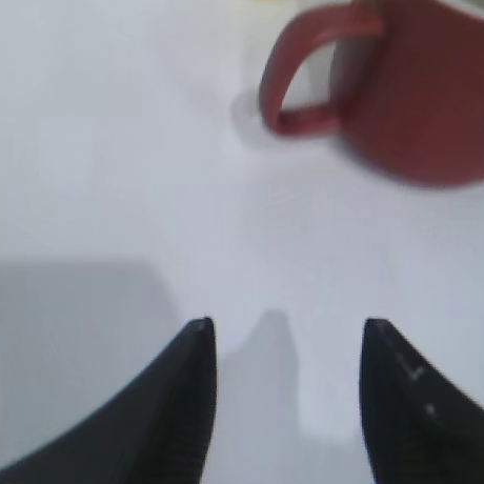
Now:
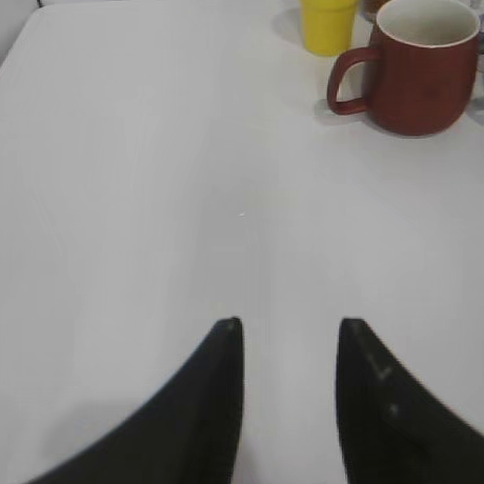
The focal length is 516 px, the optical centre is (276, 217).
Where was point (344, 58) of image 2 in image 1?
[308, 24]
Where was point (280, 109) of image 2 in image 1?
[163, 112]
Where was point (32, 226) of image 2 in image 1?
out of view
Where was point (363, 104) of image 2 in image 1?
[332, 118]
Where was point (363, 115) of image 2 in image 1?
[331, 137]
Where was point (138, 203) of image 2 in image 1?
out of view
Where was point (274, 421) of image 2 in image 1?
out of view
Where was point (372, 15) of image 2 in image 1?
out of view
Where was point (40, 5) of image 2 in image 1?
out of view
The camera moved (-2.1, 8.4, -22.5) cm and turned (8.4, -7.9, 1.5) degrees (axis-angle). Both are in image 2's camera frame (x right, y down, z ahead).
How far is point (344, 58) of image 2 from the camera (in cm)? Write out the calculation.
In image 1: (308, 24)
Lens distortion: small
Corrected for the turn = (308, 24) rotated by (-8.4, 7.9, -1.5) degrees = (374, 102)
Shift in y = 102 - 58 = 44 px
Pixels from centre = 102 - 217 = -115 px
Depth = (focal length × move down - pixels from centre × move ahead) / shift = (516 × 8.4 - (-115) × (-22.5)) / 44 = (4334.4 - 2587.5) / 44 = 1746.9 / 44 = 39.7 cm
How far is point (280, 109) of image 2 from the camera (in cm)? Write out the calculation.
In image 1: (163, 112)
Lens distortion: small
Corrected for the turn = (163, 112) rotated by (-8.4, 7.9, -1.5) degrees = (236, 192)
Shift in y = 192 - 109 = 83 px
Pixels from centre = 192 - 217 = -25 px
Depth = (focal length × move down - pixels from centre × move ahead) / shift = (516 × 8.4 - (-25) × (-22.5)) / 83 = (4334.4 - 562.5) / 83 = 3771.9 / 83 = 45.4 cm
